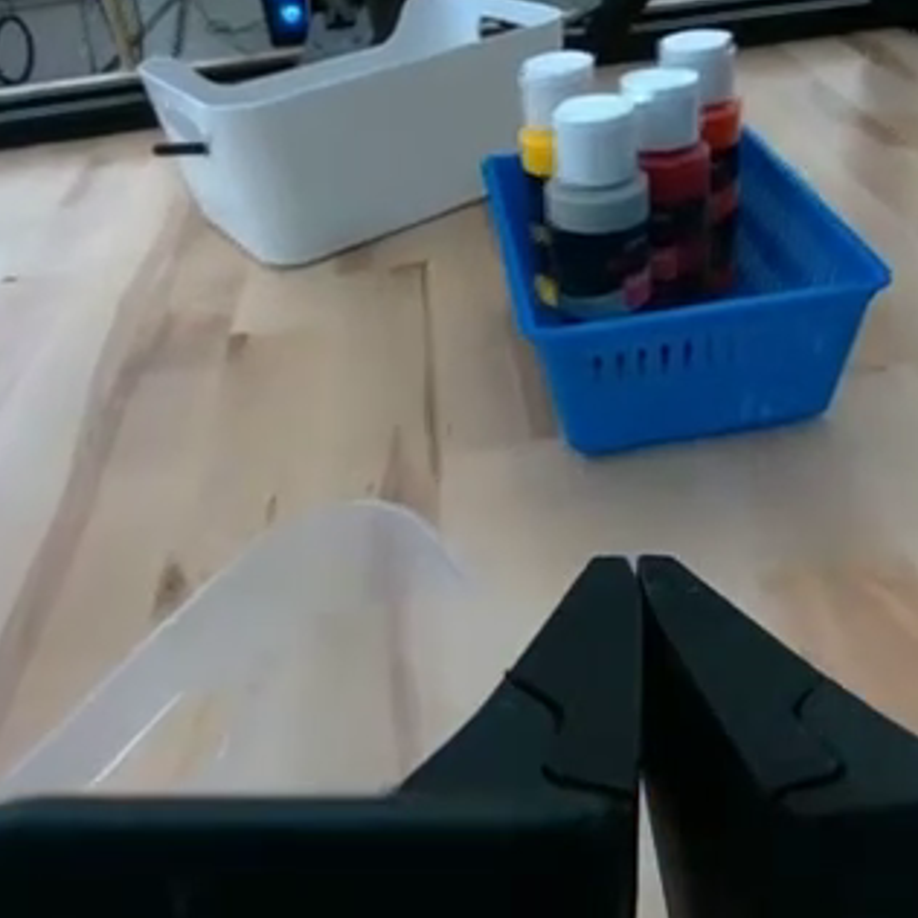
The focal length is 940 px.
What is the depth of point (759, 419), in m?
0.313
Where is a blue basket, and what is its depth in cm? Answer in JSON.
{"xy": [710, 367], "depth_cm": 29.1}
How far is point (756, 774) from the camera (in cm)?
6.1
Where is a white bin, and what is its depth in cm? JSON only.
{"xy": [350, 140], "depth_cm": 43.6}
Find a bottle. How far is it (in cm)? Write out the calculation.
Location: (594, 187)
Edges: (547, 206), (649, 206)
Apparent size = 649 - 547 = 102 px
Actual size ≈ 3.3 cm
Distance from the camera = focal length × actual size / apparent size = 940 × 3.3 / 102 = 30.4 cm
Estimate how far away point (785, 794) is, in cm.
5.8
